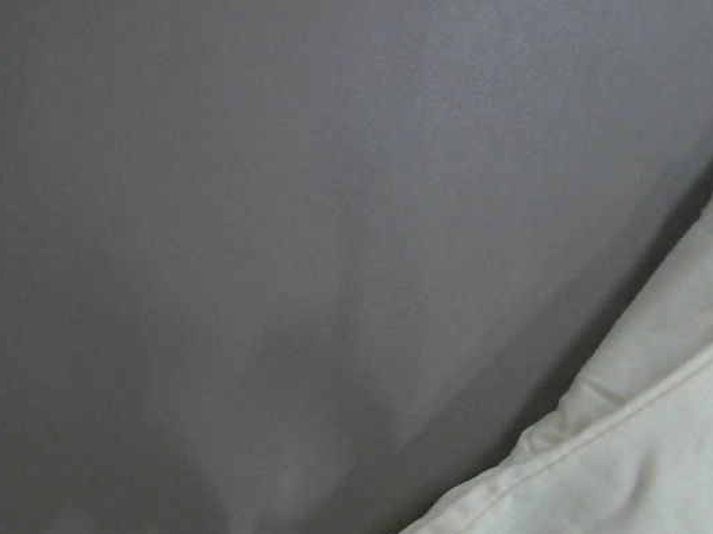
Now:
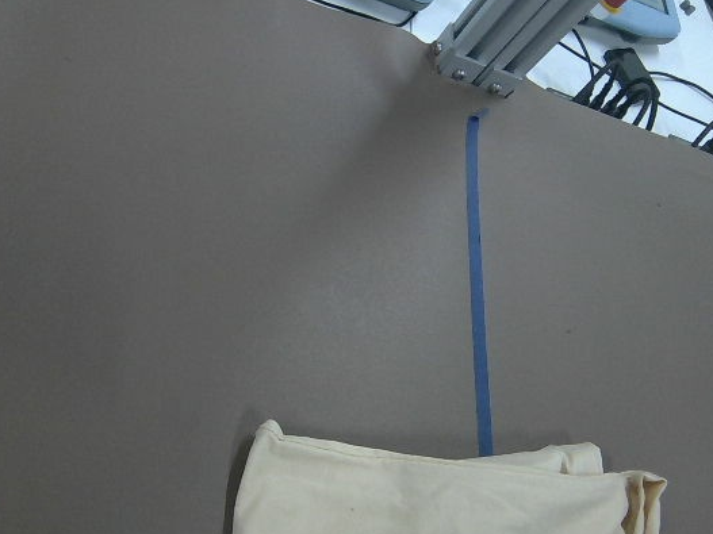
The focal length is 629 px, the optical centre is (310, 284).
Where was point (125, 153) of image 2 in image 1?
out of view
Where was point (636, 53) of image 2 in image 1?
out of view
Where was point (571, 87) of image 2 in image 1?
out of view
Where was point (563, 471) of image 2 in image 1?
out of view
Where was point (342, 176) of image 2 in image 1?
out of view
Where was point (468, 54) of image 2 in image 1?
out of view
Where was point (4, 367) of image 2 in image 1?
out of view
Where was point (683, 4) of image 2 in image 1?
out of view
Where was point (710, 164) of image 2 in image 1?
out of view
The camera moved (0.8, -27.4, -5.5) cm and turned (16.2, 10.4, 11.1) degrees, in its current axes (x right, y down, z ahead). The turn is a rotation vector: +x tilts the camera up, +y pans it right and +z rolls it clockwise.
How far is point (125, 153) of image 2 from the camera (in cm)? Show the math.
In image 1: out of view, so can't triangulate
Estimated depth ~ 35.7 cm
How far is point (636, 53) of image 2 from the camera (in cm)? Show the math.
In image 1: out of view, so can't triangulate
Estimated depth ~ 78.2 cm
